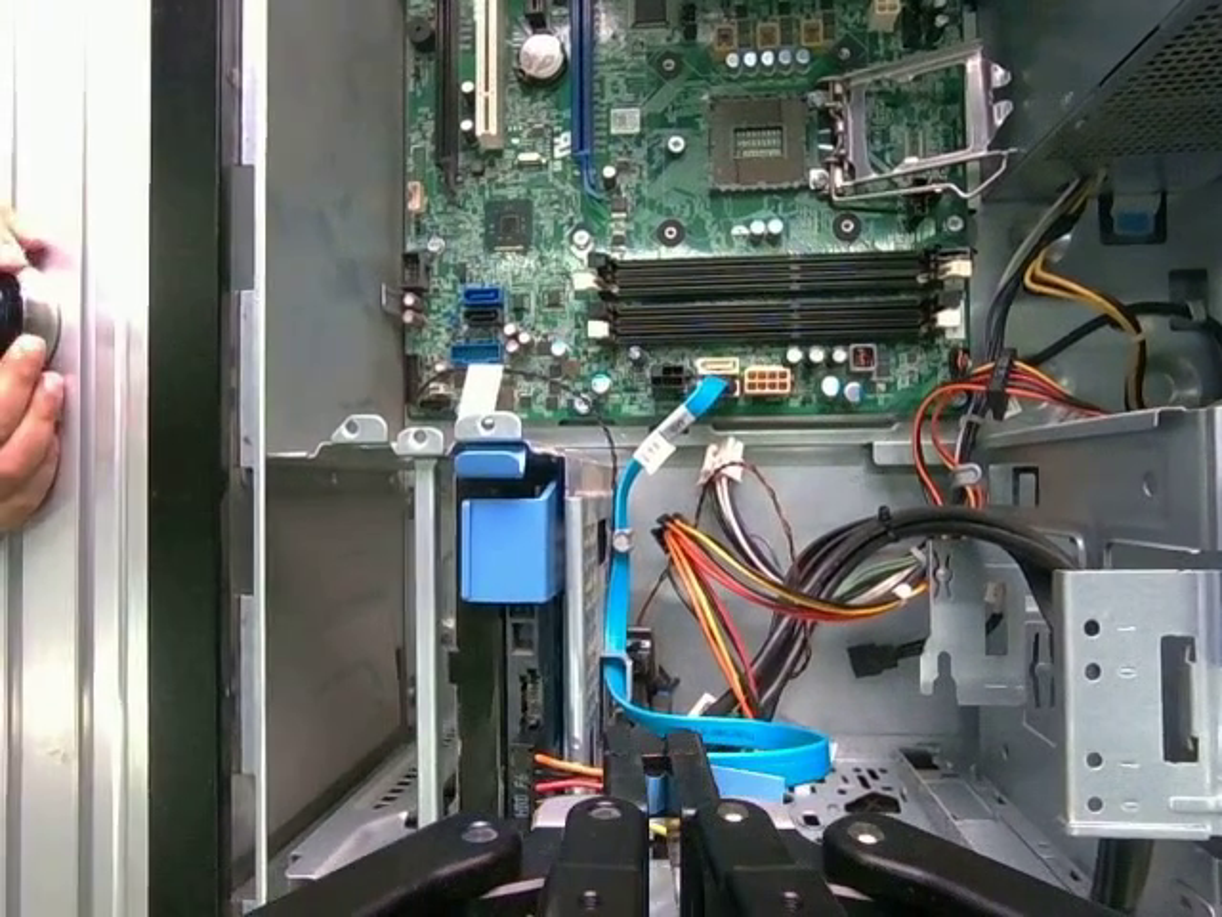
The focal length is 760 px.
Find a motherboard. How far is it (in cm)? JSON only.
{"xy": [669, 191], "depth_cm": 32.8}
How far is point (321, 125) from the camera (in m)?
0.272
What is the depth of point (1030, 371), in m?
0.278
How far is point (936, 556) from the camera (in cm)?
27.4
